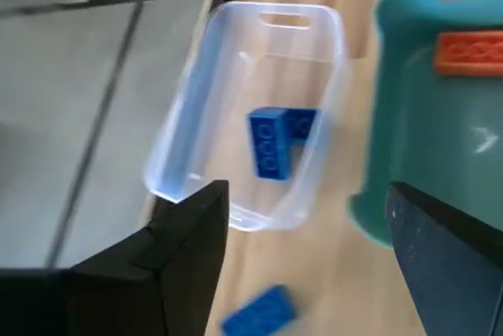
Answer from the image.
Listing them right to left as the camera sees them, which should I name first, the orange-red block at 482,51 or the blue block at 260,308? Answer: The orange-red block
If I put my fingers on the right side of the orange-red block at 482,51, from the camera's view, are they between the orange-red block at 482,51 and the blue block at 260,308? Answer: No
